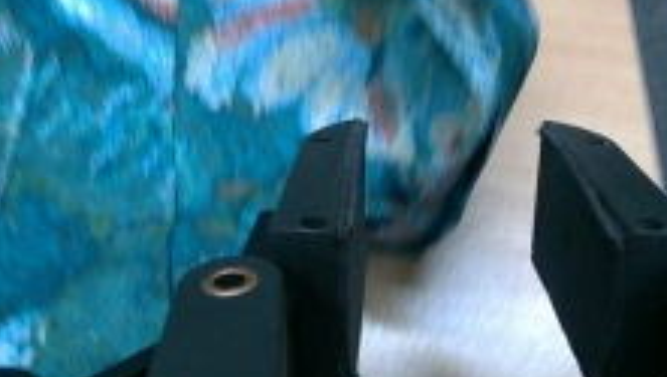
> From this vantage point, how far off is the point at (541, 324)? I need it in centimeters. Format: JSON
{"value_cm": 13}
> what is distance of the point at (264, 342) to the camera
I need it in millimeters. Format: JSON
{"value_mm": 61}
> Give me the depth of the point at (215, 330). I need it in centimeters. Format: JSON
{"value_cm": 6}
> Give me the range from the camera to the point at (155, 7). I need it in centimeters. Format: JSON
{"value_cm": 16}
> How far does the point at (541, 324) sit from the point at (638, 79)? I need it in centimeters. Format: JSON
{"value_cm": 8}
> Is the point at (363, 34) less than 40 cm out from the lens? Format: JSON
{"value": true}
